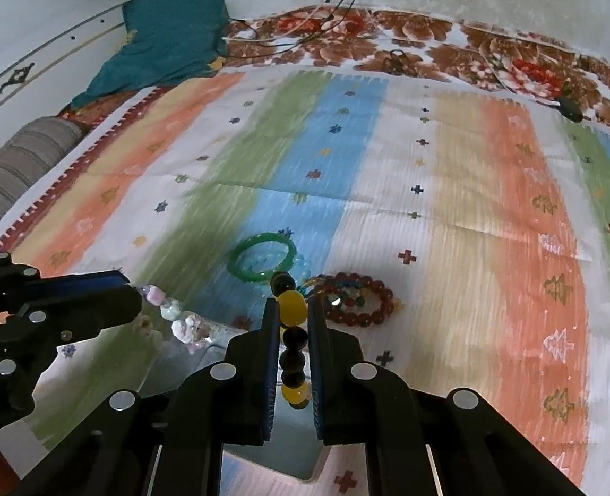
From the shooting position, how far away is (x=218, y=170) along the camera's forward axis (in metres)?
0.468

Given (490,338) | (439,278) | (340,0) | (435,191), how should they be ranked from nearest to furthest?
(490,338) < (439,278) < (435,191) < (340,0)

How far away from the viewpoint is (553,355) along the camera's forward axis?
24.7 centimetres

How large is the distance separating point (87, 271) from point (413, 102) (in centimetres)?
60.9

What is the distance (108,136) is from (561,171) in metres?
0.898

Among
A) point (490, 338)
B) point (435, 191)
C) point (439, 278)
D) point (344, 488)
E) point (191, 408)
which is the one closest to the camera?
point (191, 408)

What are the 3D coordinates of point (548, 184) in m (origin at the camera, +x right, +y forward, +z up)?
(0.370, 0.387, 0.091)

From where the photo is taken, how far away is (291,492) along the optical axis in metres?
0.205

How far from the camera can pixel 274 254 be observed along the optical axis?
1.194 feet

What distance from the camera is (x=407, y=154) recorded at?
1.474 feet

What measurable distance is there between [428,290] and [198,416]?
290mm

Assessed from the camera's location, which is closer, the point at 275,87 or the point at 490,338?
the point at 490,338

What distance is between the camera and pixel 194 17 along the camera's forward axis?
794 millimetres

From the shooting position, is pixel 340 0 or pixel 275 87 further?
pixel 340 0

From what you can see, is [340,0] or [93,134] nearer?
[93,134]

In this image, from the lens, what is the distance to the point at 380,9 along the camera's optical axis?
29.60 inches

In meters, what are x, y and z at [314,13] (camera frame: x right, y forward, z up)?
(0.031, 0.813, 0.717)

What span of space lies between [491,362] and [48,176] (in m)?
0.827

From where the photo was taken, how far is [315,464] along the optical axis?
18.0 cm

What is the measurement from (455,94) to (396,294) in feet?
1.579

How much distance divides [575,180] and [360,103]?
409 millimetres

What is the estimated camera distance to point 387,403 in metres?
0.069

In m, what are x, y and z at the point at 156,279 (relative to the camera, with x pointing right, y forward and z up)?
(-0.172, 0.352, -0.038)
